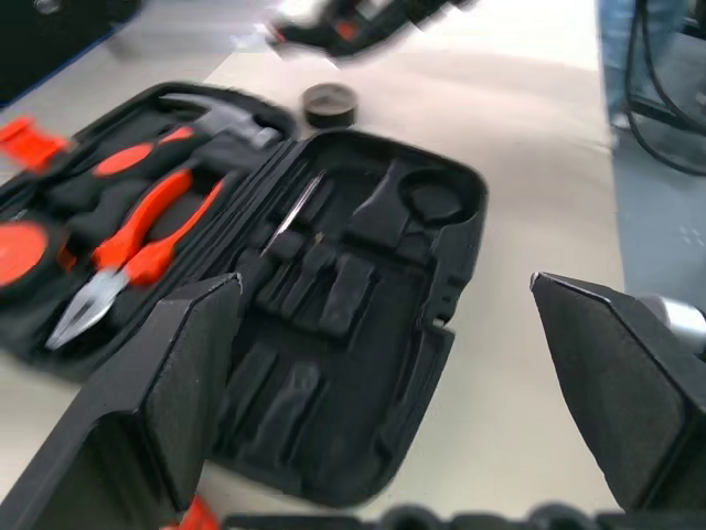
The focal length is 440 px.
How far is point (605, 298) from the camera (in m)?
0.078
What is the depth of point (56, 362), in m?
0.211
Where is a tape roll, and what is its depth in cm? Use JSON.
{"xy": [330, 104], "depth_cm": 38.5}
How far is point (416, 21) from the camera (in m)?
0.264
